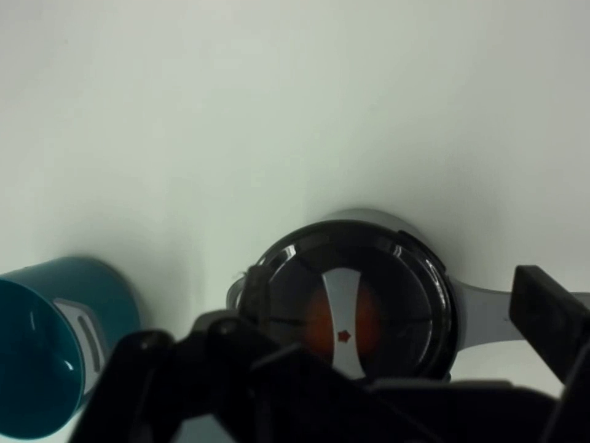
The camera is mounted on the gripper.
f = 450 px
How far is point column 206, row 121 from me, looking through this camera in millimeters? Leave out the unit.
332
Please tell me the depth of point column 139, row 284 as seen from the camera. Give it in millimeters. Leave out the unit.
368
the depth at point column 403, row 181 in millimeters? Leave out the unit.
307
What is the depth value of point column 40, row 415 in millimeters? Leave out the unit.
329
